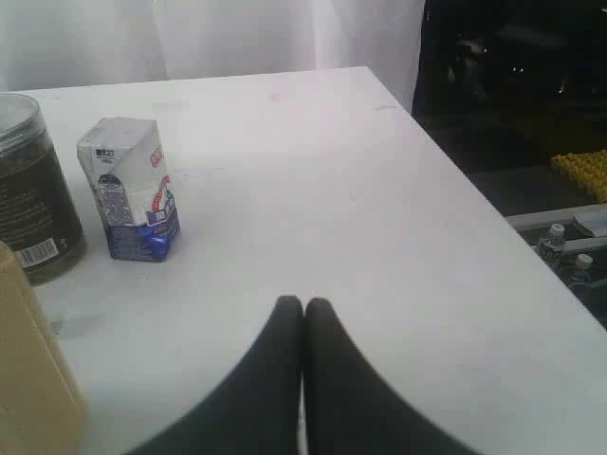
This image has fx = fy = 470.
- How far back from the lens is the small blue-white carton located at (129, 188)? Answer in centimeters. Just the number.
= 33.2
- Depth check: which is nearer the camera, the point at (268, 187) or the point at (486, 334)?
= point at (486, 334)
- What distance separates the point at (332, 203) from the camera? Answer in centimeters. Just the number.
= 43.3
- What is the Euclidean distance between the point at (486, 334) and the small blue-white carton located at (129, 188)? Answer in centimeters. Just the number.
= 26.2
